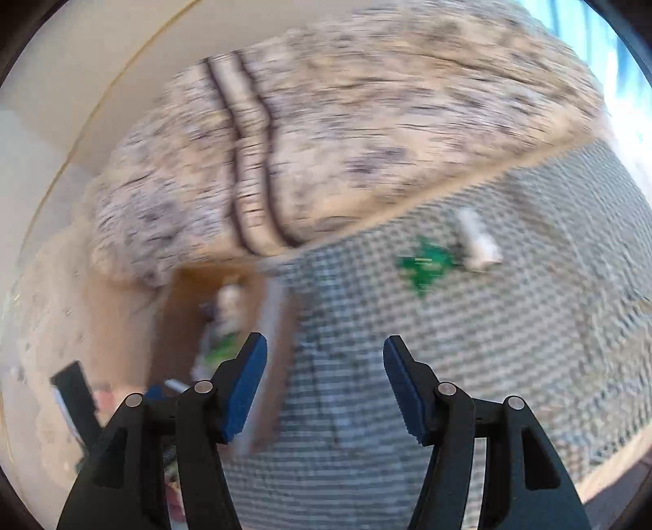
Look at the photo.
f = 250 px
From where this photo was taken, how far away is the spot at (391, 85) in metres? 0.421
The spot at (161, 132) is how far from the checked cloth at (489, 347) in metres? 0.839
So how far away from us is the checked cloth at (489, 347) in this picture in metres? 0.281
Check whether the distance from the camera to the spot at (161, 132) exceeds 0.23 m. yes
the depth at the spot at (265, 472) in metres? 0.331
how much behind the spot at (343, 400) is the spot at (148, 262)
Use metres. 0.210
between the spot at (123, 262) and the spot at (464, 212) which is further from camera spot at (123, 262)
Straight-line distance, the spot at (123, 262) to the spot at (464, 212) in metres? 0.820
